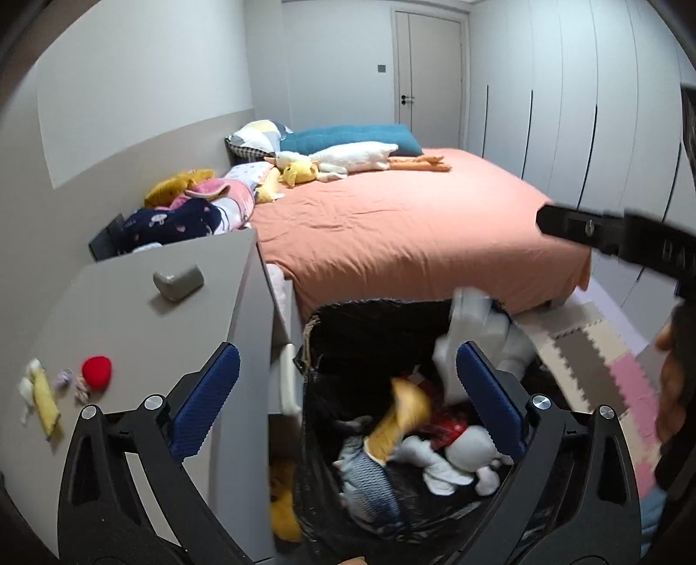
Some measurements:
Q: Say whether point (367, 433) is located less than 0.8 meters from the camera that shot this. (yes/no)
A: Yes.
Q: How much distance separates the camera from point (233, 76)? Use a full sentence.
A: The range from the camera to point (233, 76) is 1.613 meters.
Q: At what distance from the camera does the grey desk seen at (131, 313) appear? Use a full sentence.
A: Along the camera's viewing axis, the grey desk seen at (131, 313) is 0.287 meters out.
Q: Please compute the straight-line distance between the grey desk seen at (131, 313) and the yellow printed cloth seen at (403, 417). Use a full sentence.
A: Between the grey desk seen at (131, 313) and the yellow printed cloth seen at (403, 417), the distance is 0.445 meters.
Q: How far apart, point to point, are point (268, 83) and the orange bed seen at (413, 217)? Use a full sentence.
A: Taking depth into account, point (268, 83) and the orange bed seen at (413, 217) are 2.367 meters apart.
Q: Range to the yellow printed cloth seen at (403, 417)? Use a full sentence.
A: As far as I can tell, the yellow printed cloth seen at (403, 417) is 0.380 meters from the camera.
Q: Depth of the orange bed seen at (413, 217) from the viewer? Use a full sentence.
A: Looking through the camera, the orange bed seen at (413, 217) is about 1.056 meters away.
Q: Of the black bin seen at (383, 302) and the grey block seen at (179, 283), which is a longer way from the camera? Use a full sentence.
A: Of the black bin seen at (383, 302) and the grey block seen at (179, 283), the more remote from the camera is the black bin.
